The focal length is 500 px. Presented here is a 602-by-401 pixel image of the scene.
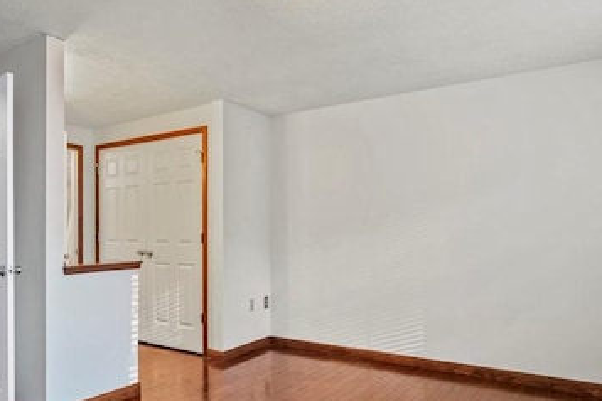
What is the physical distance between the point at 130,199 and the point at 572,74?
395cm

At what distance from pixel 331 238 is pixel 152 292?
1.84 meters

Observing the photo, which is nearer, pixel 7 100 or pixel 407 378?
pixel 7 100

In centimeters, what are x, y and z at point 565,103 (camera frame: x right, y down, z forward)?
(183, -66, 374)

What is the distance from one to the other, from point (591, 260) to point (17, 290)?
150 inches

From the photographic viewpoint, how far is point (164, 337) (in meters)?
4.66

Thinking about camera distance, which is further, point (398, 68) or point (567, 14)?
point (398, 68)

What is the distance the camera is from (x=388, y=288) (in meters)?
4.30

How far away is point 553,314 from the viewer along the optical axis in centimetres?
368

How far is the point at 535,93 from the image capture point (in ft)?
12.6

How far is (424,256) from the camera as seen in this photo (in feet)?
13.6

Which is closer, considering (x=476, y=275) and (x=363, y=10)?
(x=363, y=10)

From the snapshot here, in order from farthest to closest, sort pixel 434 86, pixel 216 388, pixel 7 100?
pixel 434 86 > pixel 216 388 > pixel 7 100

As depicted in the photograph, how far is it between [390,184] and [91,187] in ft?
10.5

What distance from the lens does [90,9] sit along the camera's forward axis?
2.55m

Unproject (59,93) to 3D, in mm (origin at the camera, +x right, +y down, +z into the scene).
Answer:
(-1458, -643, 2903)

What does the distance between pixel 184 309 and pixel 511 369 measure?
277cm

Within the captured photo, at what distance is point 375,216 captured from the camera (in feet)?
14.4

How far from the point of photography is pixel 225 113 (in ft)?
14.5

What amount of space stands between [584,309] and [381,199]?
1663 millimetres

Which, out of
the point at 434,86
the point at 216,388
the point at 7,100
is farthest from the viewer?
the point at 434,86

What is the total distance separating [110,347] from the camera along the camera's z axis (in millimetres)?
3139

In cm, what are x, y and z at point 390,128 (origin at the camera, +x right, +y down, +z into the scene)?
(74, -60, 439)
